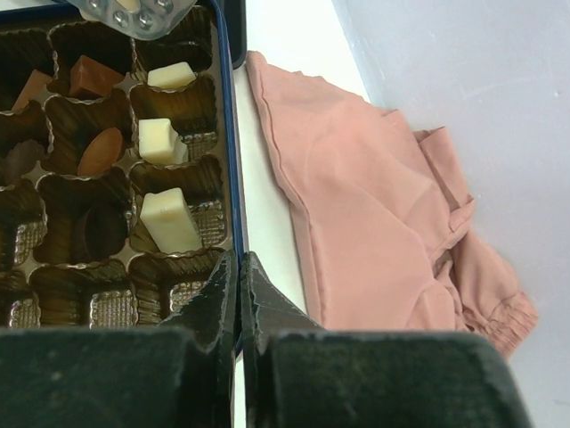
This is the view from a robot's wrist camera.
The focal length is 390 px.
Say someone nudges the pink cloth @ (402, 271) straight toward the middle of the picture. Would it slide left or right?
left
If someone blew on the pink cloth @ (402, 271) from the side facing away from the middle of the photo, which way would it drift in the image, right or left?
left
